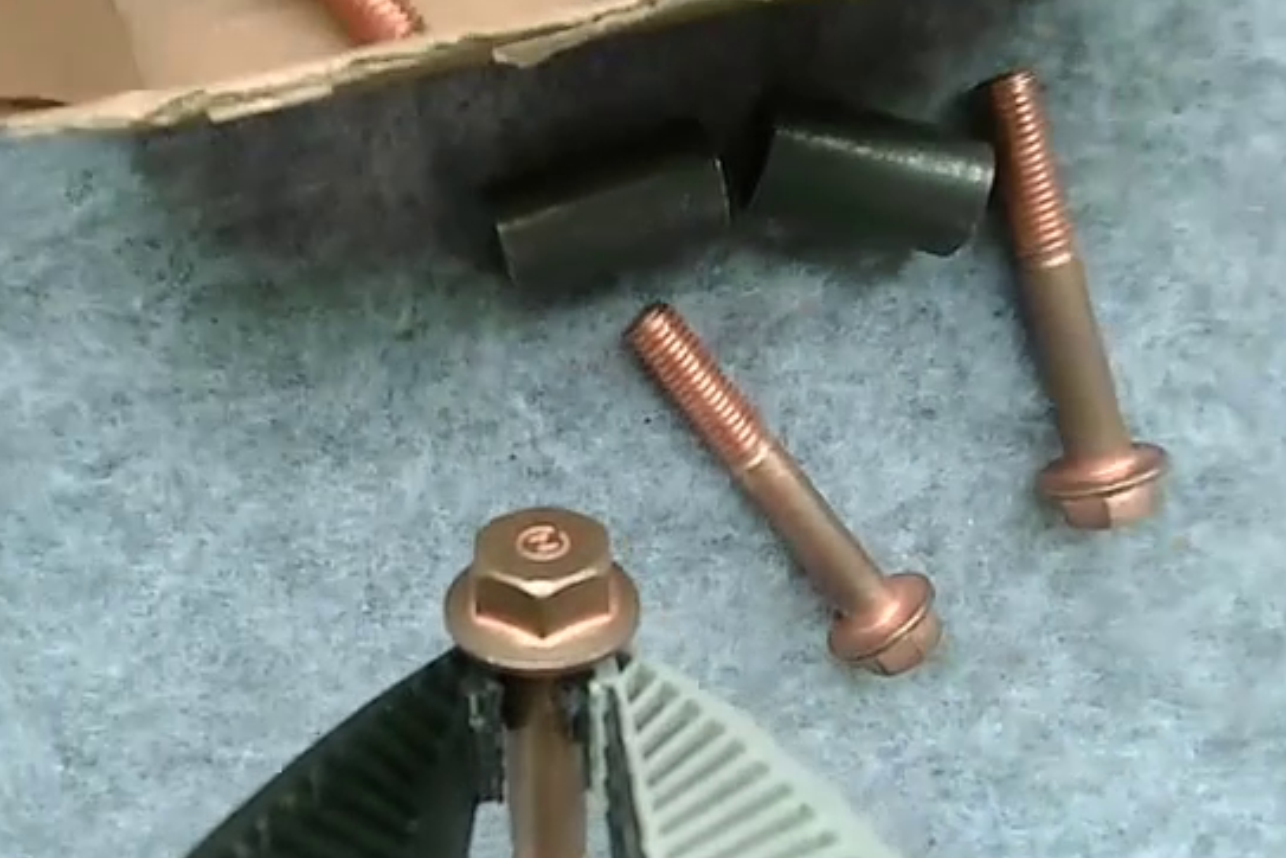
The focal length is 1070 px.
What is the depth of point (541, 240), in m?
0.156
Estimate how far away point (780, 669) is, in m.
0.193
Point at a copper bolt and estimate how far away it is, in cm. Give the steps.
Location: (886, 626)
Edge pixels: (645, 366), (921, 660)
Size in the image = √((921 − 645)² + (660 − 366)²) = 403 px
True size ≈ 6.7 cm
Distance = focal length × true size / size in the image = 1070 × 6.7 / 403 = 17.8 cm
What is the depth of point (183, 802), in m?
0.194
